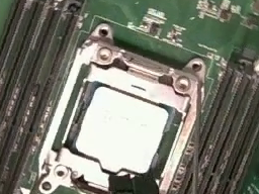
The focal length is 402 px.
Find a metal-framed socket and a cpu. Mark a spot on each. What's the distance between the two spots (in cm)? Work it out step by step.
Metal-framed socket: pixel (102, 58), depth ≈ 22.2 cm
Cpu: pixel (120, 127), depth ≈ 22.2 cm
Offset across the image ≈ 4.0 cm
Depth offset = 22.2 − 22.2 = 0.0 cm
Straight-line distance = √(offset across the image² + depth offset²) = √(4.0² + 0.0²) = 4.0 cm
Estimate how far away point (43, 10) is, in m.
0.22
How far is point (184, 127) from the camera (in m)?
0.23
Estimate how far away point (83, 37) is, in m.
0.23
